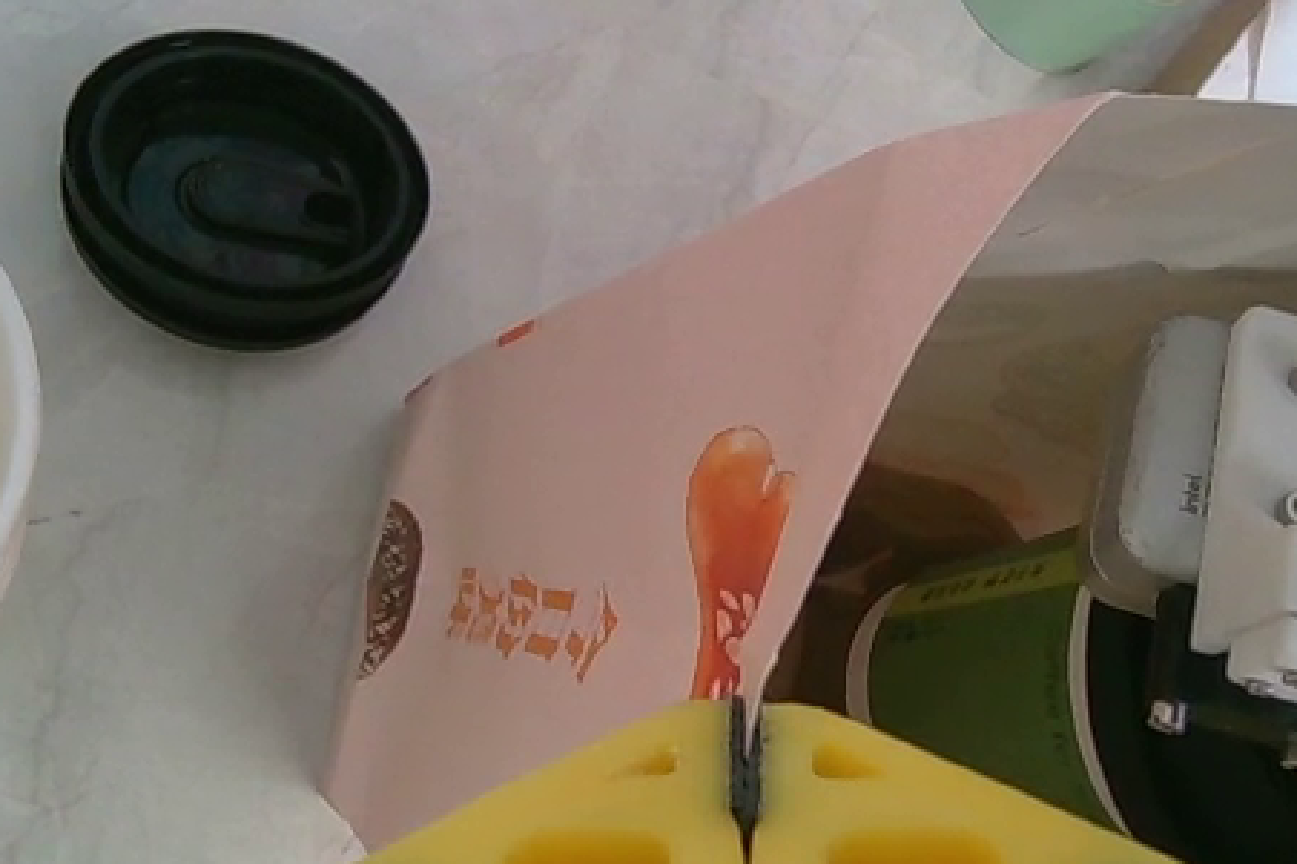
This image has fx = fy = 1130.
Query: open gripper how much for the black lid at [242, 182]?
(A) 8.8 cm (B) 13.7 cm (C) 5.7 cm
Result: (A) 8.8 cm
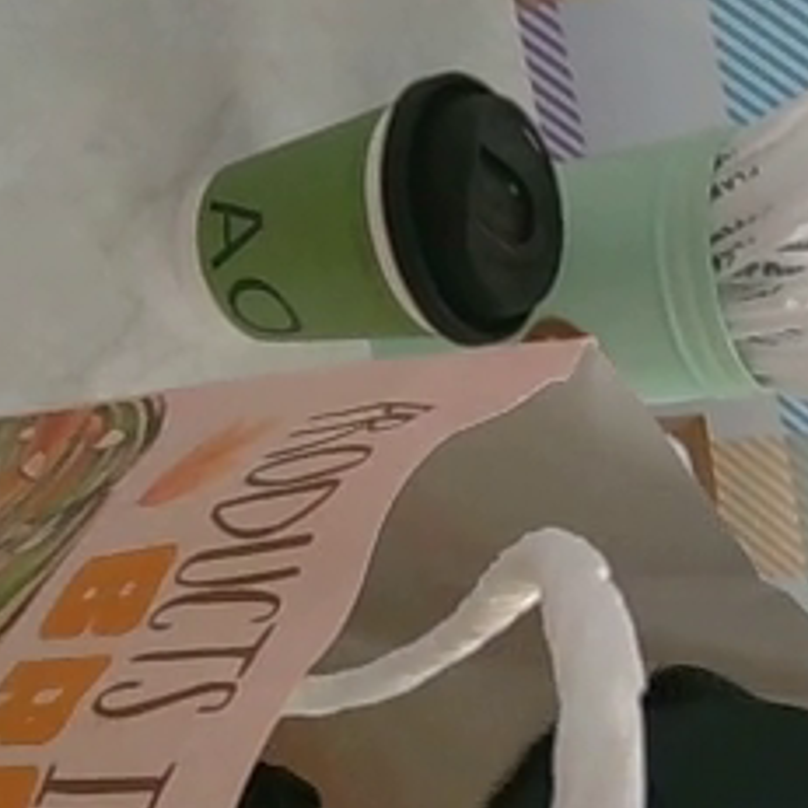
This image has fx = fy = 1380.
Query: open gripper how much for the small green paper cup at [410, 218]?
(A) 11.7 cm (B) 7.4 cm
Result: (B) 7.4 cm
